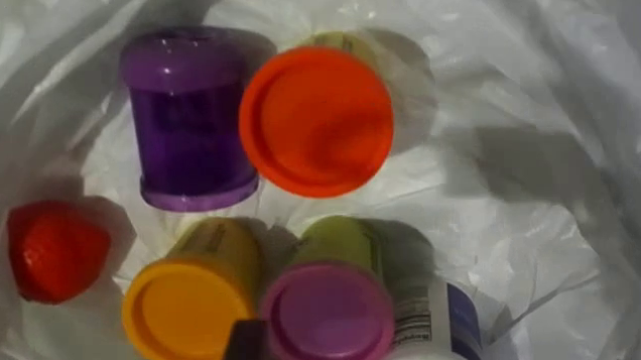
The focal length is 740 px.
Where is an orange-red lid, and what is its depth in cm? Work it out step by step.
Pixel: (314, 102)
Edge pixels: (240, 122), (393, 122)
Span in pixels = 393 - 240 = 153 px
Real span ≈ 5.0 cm
Depth = focal length × real span / span in pixels = 740 × 5.0 / 153 = 24.2 cm
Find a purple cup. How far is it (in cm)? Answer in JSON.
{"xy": [180, 62], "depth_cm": 24.9}
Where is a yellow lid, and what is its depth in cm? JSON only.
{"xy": [185, 307], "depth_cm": 28.4}
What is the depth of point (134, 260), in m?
0.329
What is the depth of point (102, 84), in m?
0.276
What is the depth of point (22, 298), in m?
0.305
